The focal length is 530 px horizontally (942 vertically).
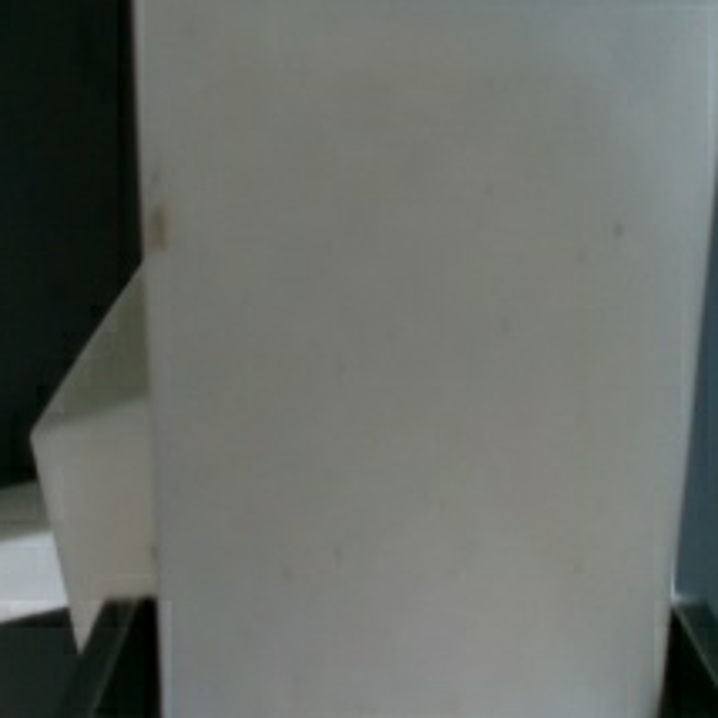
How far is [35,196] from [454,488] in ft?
0.694

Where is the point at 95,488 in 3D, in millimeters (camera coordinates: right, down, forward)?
(-60, 17, 122)

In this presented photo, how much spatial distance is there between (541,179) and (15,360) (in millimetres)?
237

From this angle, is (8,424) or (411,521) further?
(8,424)

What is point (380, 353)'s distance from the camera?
0.214ft

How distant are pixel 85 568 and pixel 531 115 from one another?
11.3 cm

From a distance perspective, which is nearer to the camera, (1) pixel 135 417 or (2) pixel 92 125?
(1) pixel 135 417

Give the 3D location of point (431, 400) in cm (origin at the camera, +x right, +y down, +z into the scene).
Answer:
(0.9, 0.3, 6.6)

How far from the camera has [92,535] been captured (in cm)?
12.3

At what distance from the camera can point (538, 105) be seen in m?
0.062

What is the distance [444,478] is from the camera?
6.8cm

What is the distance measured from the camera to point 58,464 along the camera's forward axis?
12.2 centimetres

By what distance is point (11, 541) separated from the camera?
21.9 cm

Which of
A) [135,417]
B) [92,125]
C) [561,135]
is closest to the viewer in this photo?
[561,135]

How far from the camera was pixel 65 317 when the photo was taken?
22.7 cm

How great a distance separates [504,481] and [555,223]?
0.019 metres

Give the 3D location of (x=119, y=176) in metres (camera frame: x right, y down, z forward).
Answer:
(-0.097, -0.042, 0.217)

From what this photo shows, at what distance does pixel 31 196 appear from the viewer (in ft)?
0.710

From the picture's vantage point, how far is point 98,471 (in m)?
0.122

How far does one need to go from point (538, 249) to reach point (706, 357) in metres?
0.231

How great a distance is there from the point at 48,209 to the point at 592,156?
219 mm

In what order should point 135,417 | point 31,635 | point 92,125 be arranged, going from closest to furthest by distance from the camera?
point 135,417, point 92,125, point 31,635

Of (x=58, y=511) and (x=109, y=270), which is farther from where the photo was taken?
(x=109, y=270)
